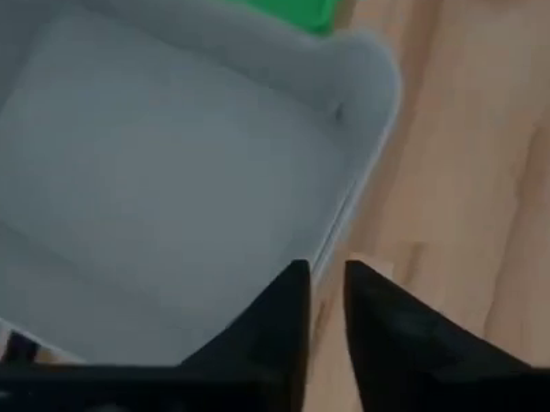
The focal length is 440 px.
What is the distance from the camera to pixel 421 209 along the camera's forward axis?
399mm

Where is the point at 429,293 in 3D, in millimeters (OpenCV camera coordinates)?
(139, 79, 391)

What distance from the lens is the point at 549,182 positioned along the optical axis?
1.290ft

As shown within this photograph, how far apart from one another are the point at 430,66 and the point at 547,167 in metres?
0.143

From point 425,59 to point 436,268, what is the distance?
0.196m

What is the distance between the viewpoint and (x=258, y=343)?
0.065m

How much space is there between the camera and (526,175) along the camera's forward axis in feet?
1.296

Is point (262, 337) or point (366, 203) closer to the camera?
point (262, 337)

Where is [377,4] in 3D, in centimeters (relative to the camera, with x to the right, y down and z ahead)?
(9.9, -19.4, 42.2)

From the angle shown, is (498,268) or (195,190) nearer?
(195,190)

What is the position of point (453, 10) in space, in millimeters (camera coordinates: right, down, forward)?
(172, -188, 416)

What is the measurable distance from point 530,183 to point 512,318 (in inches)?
4.88

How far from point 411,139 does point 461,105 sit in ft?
0.191

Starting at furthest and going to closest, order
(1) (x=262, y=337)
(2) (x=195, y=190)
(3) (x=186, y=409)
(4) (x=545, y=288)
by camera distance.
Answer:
(4) (x=545, y=288) > (2) (x=195, y=190) > (1) (x=262, y=337) > (3) (x=186, y=409)

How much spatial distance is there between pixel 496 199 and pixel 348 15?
22.3 cm

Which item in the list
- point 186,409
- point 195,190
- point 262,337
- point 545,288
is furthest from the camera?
point 545,288

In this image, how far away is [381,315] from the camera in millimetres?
76

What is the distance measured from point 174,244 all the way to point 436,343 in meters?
0.224

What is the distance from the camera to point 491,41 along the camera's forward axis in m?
0.410

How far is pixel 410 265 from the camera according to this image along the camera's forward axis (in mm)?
394

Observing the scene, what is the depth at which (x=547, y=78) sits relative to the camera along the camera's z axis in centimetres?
40.3

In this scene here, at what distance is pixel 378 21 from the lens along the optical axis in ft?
1.377

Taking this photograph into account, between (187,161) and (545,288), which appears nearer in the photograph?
(187,161)
